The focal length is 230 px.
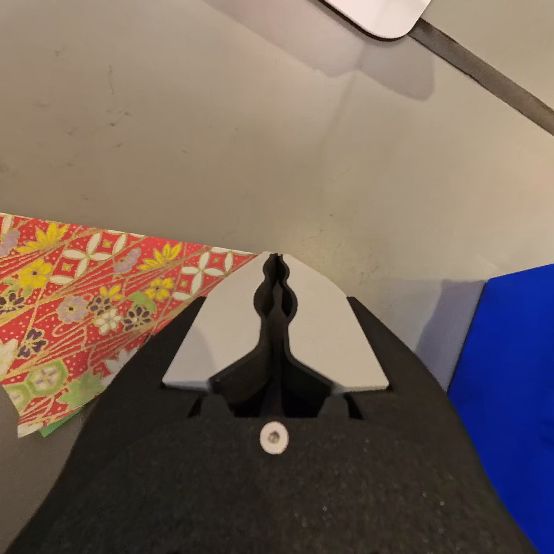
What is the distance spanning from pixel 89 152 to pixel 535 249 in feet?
1.03

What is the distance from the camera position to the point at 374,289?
152 mm

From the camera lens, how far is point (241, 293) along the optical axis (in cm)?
9.6

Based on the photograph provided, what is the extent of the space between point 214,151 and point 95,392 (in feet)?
0.50

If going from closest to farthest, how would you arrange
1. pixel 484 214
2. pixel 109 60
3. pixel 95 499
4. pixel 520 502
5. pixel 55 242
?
1. pixel 95 499
2. pixel 520 502
3. pixel 55 242
4. pixel 109 60
5. pixel 484 214

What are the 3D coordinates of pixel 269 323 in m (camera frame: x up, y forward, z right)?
(-0.028, 0.139, -0.005)

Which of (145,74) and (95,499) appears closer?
(95,499)

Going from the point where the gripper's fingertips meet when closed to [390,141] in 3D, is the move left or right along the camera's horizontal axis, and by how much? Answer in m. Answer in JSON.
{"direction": "right", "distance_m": 0.084}

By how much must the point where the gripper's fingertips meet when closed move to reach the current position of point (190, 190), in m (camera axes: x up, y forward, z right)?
(0.043, 0.001, -0.053)

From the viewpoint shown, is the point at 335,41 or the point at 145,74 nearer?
the point at 145,74

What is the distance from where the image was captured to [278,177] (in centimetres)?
15.4

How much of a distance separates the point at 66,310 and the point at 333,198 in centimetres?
17.1

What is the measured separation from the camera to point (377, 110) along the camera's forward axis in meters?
0.17

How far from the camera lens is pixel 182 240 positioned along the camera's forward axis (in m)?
0.14

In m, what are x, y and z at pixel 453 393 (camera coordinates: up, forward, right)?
(-0.072, 0.144, 0.109)

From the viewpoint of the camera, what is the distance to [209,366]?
67mm

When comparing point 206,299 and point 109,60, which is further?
point 109,60

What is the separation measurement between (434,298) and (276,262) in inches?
4.50

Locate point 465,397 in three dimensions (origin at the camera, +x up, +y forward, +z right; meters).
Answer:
(-0.070, 0.135, 0.110)

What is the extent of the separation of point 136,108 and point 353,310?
17.7cm

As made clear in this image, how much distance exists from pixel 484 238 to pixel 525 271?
0.04 meters

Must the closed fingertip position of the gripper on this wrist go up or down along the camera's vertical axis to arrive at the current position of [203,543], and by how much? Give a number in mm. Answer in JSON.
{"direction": "down", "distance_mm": 53}

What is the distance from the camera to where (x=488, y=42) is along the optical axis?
20.0 cm

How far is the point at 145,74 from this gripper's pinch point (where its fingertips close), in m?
0.15

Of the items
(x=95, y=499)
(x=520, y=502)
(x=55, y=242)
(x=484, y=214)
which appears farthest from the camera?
(x=484, y=214)

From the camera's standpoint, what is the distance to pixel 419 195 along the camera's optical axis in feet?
0.55

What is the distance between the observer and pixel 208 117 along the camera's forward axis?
0.15m
